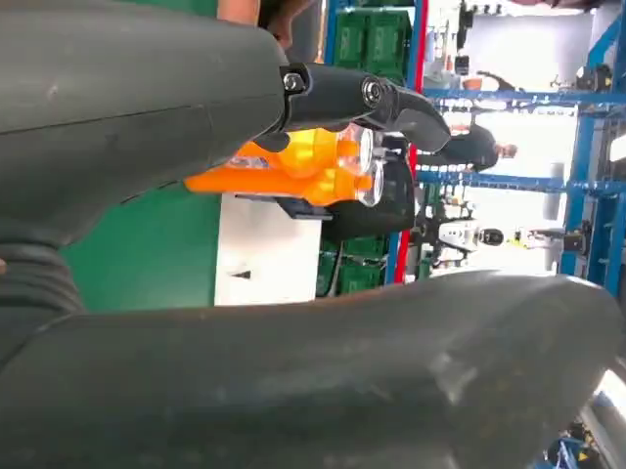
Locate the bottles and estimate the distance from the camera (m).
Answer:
(295, 167), 0.483 m

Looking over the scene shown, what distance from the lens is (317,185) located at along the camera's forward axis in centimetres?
55.7

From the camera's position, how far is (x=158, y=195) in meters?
0.600

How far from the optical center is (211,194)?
72.5cm

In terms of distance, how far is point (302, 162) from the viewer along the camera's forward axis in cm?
47.8

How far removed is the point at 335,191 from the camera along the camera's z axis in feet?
1.880

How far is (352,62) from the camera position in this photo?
260.6 cm
